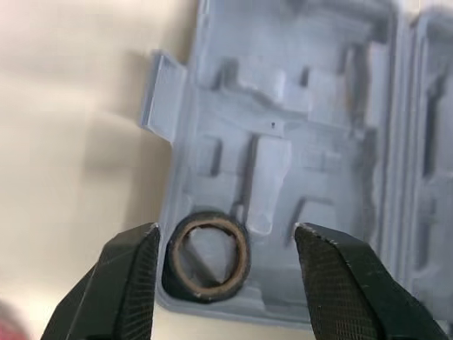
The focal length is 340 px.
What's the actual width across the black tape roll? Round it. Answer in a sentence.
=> The width of the black tape roll is 4 cm.
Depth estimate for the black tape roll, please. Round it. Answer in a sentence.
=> In camera coordinates, the black tape roll has a depth of 17 cm.
